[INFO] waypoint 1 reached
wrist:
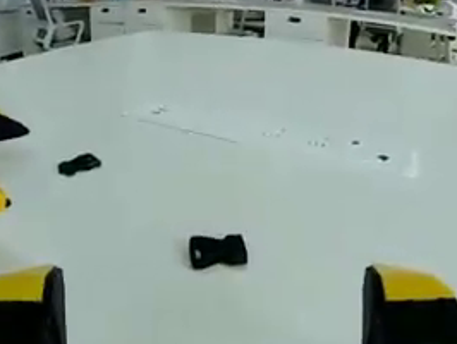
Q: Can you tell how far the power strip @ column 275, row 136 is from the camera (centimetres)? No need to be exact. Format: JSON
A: {"value_cm": 33}
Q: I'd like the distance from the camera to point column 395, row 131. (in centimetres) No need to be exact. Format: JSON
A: {"value_cm": 34}
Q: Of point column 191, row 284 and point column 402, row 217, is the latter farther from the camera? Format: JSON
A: {"value": true}
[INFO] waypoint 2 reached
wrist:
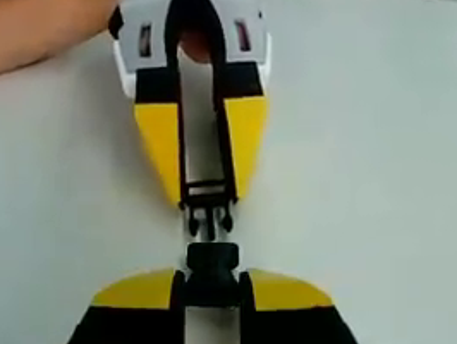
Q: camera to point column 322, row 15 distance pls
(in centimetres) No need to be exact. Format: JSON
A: {"value_cm": 47}
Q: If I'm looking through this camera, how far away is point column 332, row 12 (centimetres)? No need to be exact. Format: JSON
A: {"value_cm": 49}
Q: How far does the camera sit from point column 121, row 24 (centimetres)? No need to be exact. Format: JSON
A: {"value_cm": 19}
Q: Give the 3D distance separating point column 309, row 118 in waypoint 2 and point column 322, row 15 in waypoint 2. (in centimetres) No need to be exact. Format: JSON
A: {"value_cm": 29}
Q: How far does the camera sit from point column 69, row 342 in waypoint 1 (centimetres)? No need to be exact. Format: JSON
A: {"value_cm": 13}
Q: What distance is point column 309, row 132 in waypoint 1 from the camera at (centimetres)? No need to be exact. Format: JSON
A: {"value_cm": 34}
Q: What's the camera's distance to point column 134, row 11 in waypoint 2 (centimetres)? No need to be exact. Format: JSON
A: {"value_cm": 18}
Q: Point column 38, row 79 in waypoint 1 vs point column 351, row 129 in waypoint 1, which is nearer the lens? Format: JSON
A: {"value": "point column 351, row 129 in waypoint 1"}
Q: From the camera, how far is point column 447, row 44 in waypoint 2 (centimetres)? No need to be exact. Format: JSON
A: {"value_cm": 40}
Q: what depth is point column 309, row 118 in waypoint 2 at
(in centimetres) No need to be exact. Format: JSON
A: {"value_cm": 25}
